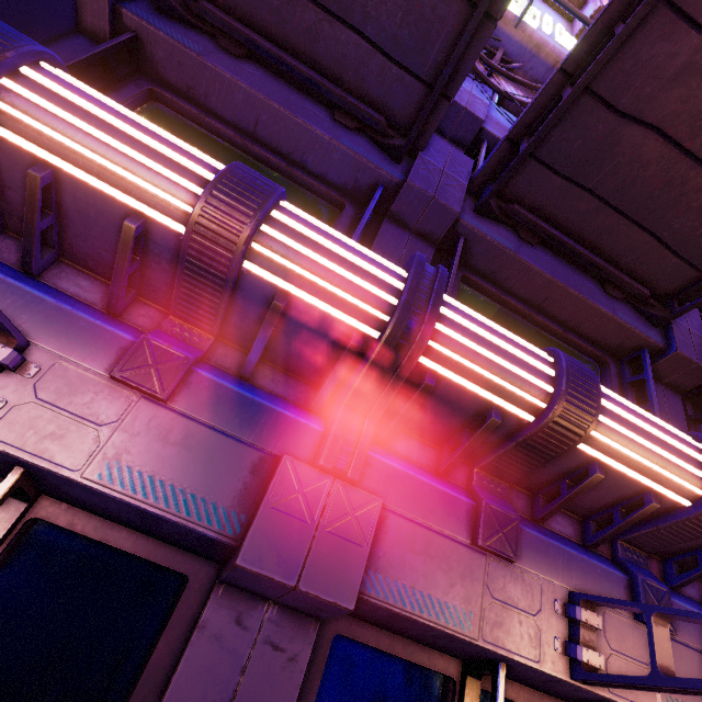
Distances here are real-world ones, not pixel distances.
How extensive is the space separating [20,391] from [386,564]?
2.84 metres

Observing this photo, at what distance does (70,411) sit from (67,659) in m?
1.67

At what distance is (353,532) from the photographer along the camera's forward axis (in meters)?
2.58

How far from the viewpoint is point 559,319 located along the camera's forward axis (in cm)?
573

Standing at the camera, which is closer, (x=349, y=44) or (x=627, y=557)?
(x=627, y=557)

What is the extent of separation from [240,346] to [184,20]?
4.67 metres

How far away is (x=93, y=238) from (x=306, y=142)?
10.5ft

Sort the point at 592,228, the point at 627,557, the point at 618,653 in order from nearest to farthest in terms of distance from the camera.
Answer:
1. the point at 618,653
2. the point at 627,557
3. the point at 592,228

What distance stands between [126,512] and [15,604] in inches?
37.9

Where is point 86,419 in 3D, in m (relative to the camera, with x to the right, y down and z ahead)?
(-1.80, 0.46, 2.38)

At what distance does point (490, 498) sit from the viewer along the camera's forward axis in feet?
10.6

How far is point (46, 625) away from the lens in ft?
7.86

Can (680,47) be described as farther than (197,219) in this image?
Yes

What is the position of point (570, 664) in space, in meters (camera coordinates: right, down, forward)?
(1.80, 2.57, 2.88)

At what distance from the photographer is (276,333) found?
2980 millimetres

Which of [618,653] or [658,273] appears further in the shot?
[658,273]

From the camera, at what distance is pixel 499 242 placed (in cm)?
518

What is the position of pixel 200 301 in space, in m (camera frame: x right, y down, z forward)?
(-1.20, -0.40, 2.80)

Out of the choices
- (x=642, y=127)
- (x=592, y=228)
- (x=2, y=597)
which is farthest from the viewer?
(x=592, y=228)

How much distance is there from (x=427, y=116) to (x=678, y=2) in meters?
2.60

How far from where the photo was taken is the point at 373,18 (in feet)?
14.0

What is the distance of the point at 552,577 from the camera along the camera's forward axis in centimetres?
315

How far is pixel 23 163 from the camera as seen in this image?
2.47 meters
